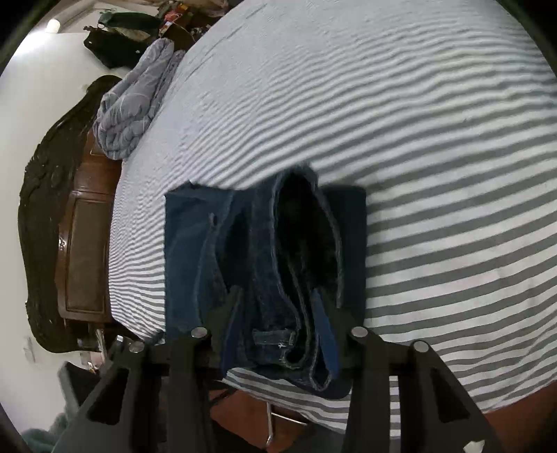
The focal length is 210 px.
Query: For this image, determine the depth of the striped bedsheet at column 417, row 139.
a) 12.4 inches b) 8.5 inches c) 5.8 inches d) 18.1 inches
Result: c)
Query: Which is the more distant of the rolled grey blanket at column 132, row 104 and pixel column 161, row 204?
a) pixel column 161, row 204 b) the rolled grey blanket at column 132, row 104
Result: b)
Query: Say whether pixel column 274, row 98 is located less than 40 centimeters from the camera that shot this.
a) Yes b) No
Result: a)
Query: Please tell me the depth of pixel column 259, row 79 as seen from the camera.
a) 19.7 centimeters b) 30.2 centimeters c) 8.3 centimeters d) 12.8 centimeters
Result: b)
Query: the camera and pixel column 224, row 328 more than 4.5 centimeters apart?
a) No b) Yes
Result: b)
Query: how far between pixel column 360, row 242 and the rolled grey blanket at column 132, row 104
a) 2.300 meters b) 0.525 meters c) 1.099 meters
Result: c)
